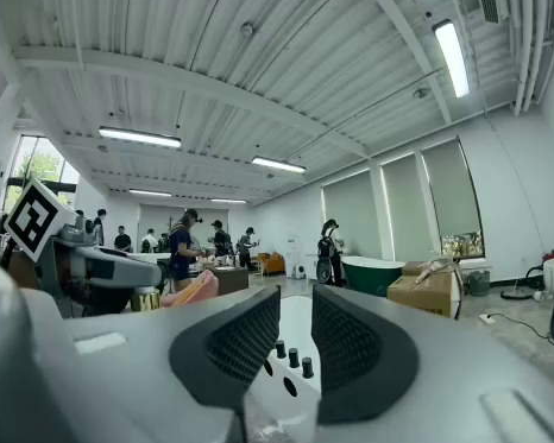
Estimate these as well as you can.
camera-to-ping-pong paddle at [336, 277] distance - Not in view.
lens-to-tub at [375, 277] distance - 269 centimetres.
